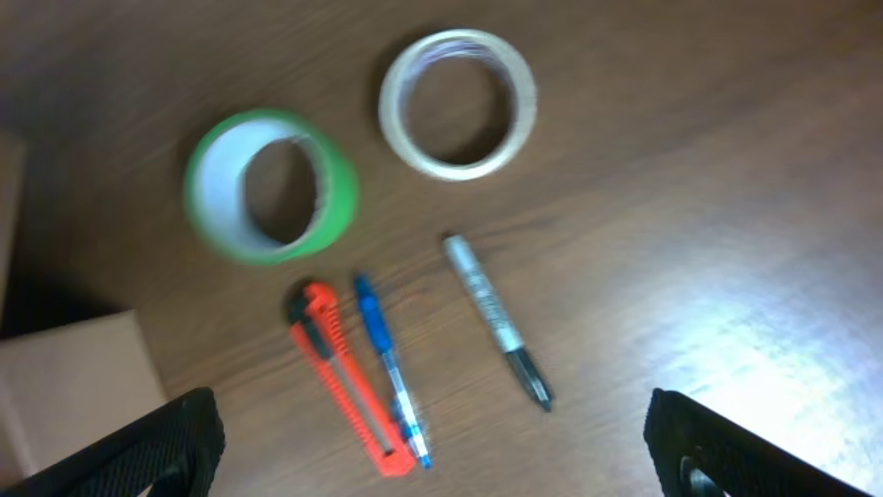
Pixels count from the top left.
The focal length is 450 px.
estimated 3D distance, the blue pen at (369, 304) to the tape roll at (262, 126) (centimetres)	13
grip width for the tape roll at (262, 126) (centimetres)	9
